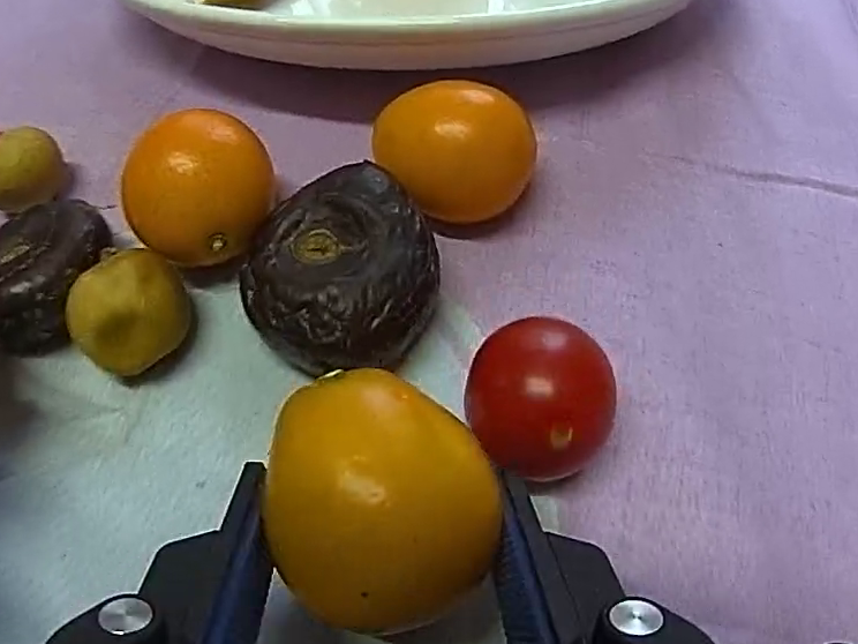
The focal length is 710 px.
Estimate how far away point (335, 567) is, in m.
0.096
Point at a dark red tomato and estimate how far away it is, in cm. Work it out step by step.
Location: (542, 384)
Opposite edges: (540, 317), (540, 480)
Span in pixels = 480 - 317 = 163 px
Real span ≈ 2.9 cm
Distance = focal length × real span / span in pixels = 710 × 2.9 / 163 = 12.6 cm
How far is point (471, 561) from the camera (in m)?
0.098
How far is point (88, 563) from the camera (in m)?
0.130
